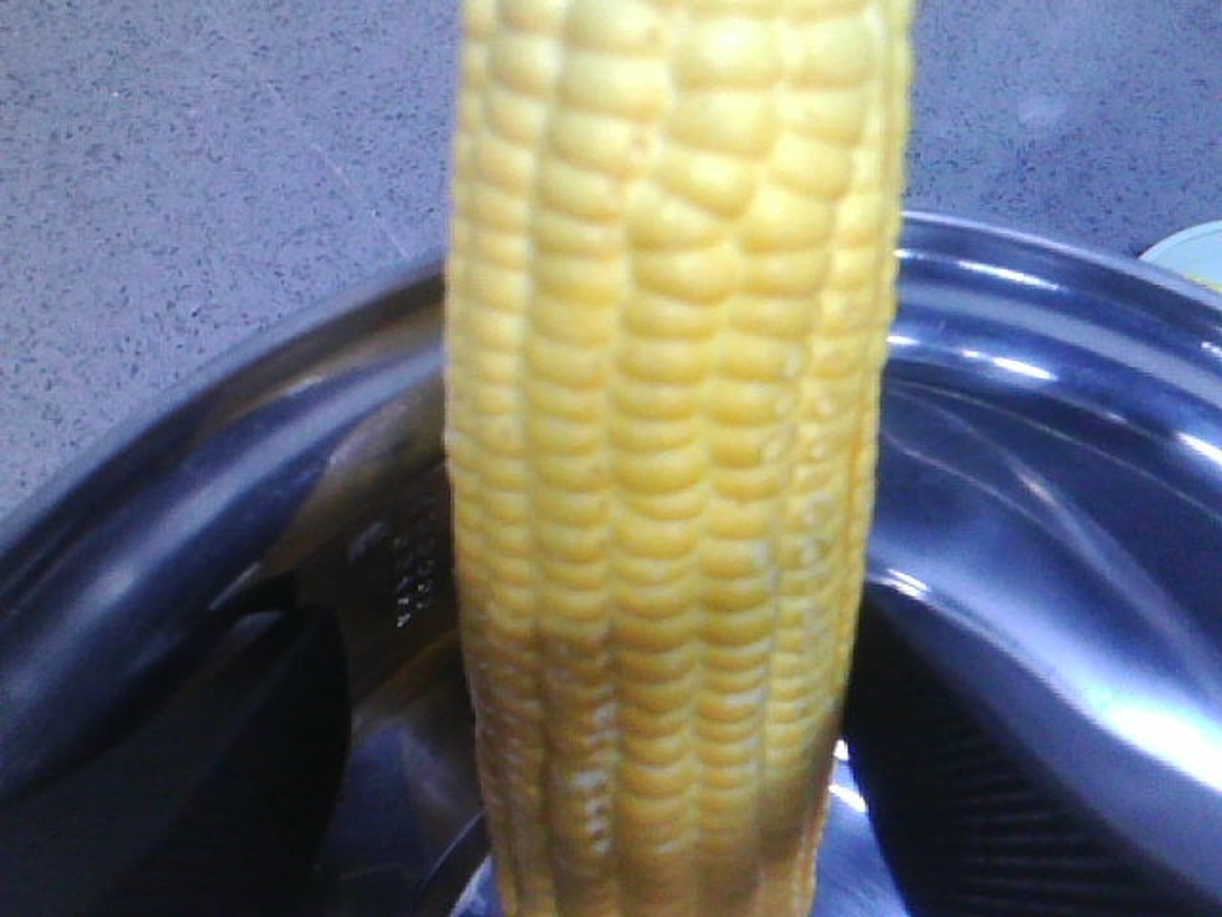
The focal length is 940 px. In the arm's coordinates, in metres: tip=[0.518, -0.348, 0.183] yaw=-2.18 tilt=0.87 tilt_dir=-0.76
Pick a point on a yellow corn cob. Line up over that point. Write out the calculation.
Yellow corn cob: pixel (673, 272)
Spot straight below the gripper: (590, 653)
Offset right in the picture ≈ -0.006 m (measured parallel to the ground, though from here the point appears right of the landing spot)
Offset up in the picture ≈ 0.016 m
Picture right, in the arm's axes = (cos(yaw), sin(yaw)) = (cos(-2.18), sin(-2.18)) = (-0.572, -0.820)
Picture up, in the arm's axes = (-sin(yaw), cos(yaw)) = (0.820, -0.572)
Move = offset right · picture right + offset up · picture up = -0.006 · (-0.572, -0.820) + 0.016 · (0.820, -0.572) = (0.017, -0.004) m
Goal = tip + move = (0.518, -0.348) + (0.017, -0.004) = (0.535, -0.352) m
Distance to move = √(0.017² + (-0.004)²) = 0.017 m
Lined up already (within 0.02 m)? 0.017 < 0.02, so yes
